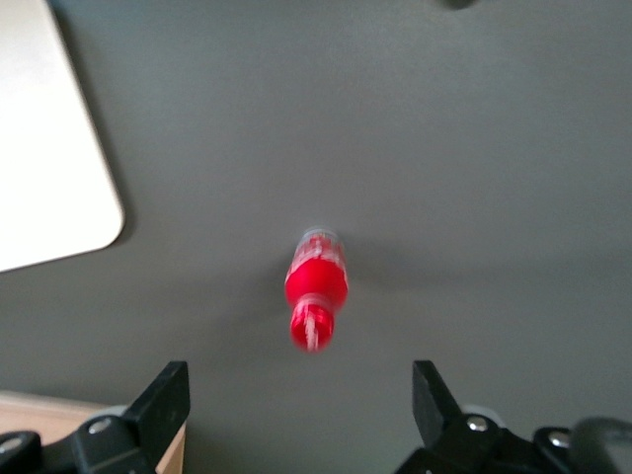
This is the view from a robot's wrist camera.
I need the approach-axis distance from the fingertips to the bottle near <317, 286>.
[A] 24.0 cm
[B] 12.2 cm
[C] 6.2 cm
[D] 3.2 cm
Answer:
[B]
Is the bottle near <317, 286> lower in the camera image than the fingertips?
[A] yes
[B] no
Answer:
[B]
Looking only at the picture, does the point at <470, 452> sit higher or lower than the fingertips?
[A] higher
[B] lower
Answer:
[B]
